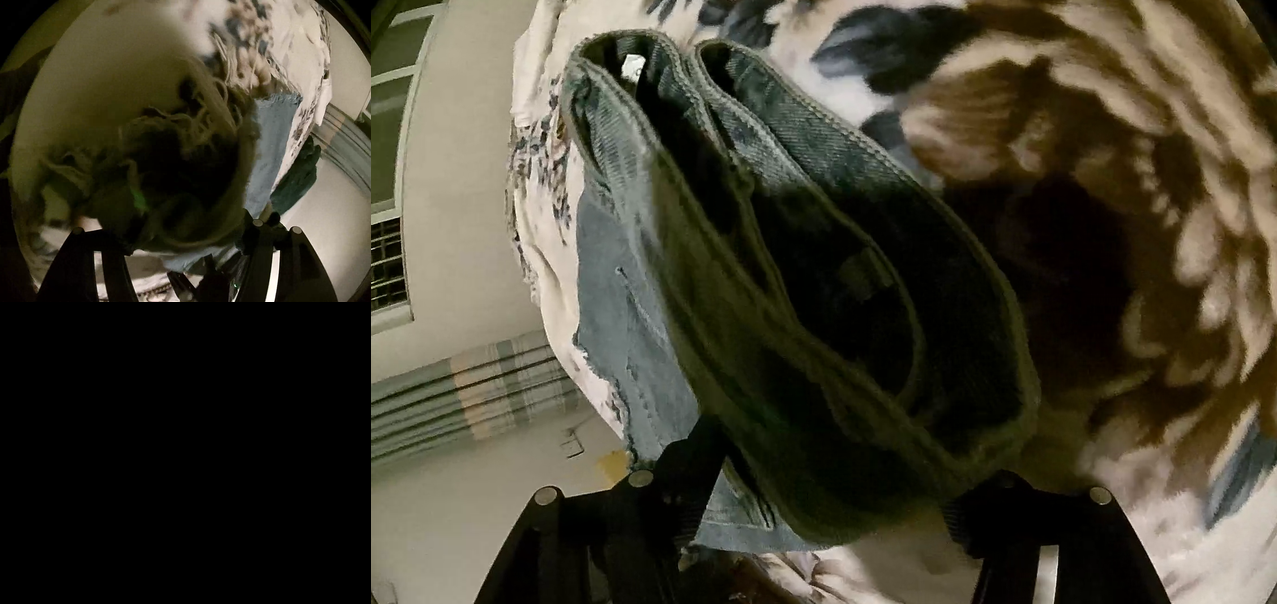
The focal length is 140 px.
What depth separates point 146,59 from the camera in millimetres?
58

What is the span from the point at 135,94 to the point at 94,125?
2.9cm

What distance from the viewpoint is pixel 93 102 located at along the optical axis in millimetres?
59

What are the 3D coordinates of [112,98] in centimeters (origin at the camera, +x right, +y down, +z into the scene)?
(-3.9, -3.0, 6.2)

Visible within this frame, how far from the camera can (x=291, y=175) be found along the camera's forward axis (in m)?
0.891

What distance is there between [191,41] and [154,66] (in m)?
0.027

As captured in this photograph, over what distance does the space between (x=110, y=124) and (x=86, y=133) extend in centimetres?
1.6

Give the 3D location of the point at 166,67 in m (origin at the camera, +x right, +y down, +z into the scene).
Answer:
(-0.011, -0.048, 0.066)

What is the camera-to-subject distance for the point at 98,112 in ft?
0.207

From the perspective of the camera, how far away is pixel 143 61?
0.058m

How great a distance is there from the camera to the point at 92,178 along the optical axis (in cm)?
7.2

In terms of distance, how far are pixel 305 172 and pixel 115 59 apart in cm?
139.6

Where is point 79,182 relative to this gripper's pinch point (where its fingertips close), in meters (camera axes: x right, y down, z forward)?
(-0.065, -0.019, -0.063)

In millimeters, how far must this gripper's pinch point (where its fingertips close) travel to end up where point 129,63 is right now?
114

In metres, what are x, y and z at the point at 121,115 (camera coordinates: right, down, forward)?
(-0.035, -0.023, 0.070)

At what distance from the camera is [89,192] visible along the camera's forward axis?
0.235 ft

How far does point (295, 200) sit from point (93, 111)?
1.657 m

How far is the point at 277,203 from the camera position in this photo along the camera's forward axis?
1.114 metres

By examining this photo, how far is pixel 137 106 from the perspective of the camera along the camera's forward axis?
0.071 meters

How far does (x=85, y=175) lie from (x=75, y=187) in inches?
0.44
